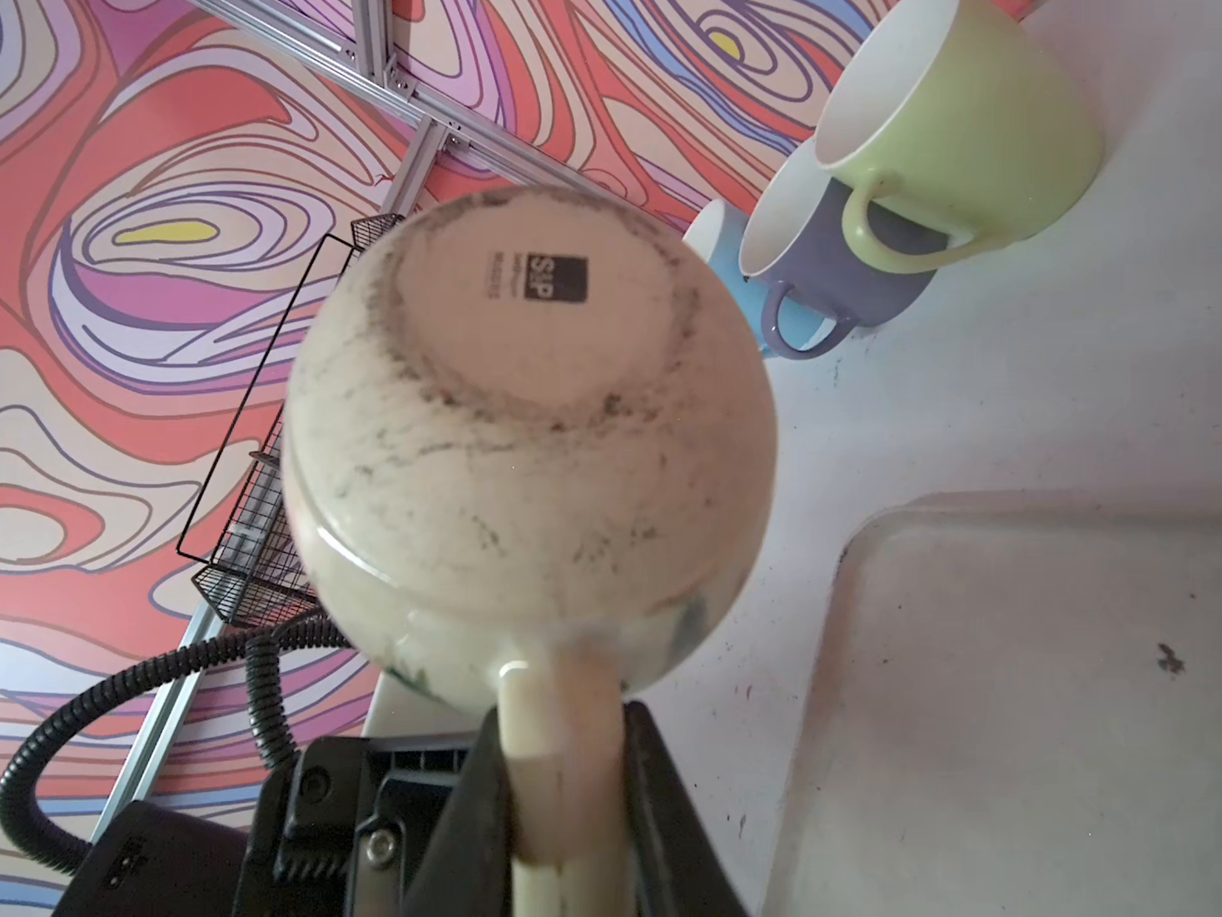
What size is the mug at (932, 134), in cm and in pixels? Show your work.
True size ~ 12.0 cm
Edges: (854, 56), (1032, 234)
Apparent size = sqrt((1032 - 854)**2 + (234 - 56)**2) = 252 px
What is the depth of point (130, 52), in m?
0.623
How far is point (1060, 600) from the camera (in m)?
0.200
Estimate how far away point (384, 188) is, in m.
0.678
